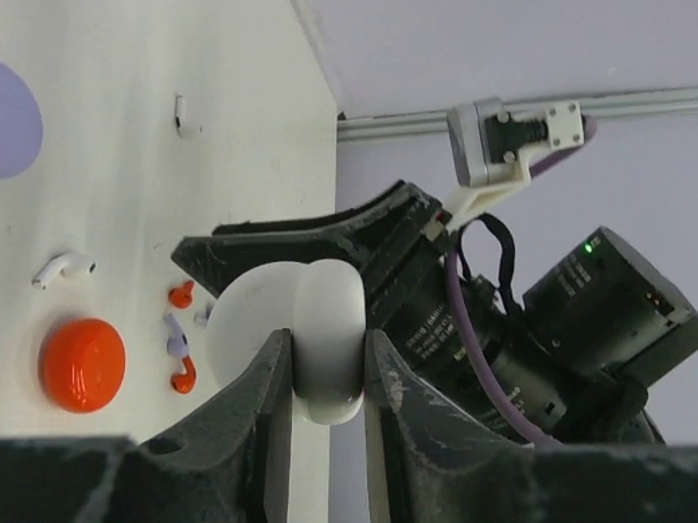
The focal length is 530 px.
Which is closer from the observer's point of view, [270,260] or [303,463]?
[270,260]

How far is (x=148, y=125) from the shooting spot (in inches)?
13.78

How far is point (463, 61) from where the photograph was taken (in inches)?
31.59

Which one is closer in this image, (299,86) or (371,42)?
(299,86)

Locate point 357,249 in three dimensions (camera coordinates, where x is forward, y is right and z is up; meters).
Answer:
(0.236, 0.004, 0.005)

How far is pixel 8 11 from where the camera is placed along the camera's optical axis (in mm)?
240

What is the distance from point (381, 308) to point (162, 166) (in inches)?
8.26

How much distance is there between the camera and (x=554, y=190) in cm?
87.2

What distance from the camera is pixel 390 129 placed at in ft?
3.11

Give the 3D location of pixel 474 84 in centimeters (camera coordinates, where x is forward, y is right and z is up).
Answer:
(85.6, 20.2, 28.7)

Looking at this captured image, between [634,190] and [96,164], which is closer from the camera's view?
[96,164]

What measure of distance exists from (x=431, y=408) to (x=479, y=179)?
0.584 ft

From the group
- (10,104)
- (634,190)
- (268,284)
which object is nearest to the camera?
(268,284)

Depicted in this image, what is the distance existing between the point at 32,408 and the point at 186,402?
147mm

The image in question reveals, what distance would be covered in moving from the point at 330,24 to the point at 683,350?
0.63 m

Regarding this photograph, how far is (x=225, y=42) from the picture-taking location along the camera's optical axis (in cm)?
47.6

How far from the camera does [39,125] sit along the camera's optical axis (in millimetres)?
232

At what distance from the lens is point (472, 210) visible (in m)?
0.26

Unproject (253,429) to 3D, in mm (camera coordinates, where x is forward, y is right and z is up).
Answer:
(81, -15, -26)

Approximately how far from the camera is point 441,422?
0.08 m

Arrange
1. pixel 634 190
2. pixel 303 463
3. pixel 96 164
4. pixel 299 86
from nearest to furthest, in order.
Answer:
pixel 96 164 < pixel 303 463 < pixel 299 86 < pixel 634 190

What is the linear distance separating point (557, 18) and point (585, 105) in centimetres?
21.0

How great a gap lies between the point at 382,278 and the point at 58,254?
169 mm
